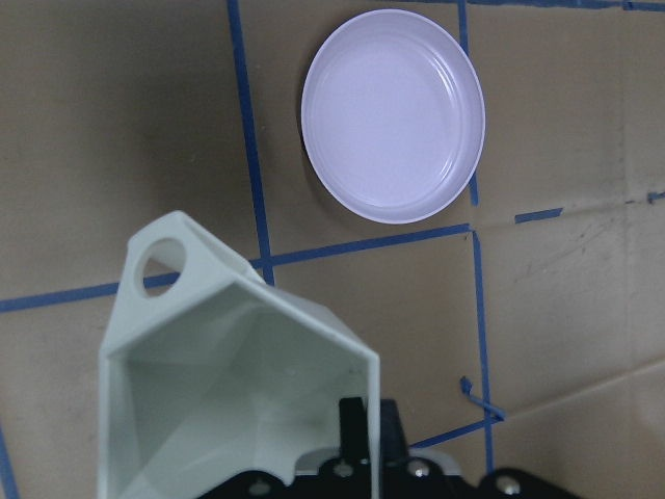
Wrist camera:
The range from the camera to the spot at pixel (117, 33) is 38.4 cm.
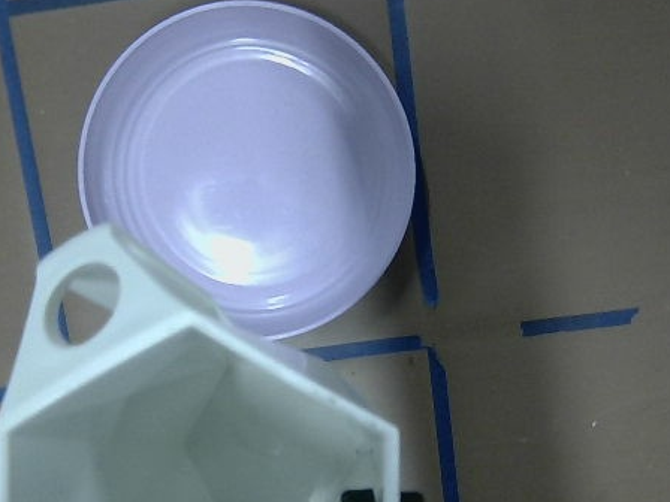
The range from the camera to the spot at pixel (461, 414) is 44.8 cm.
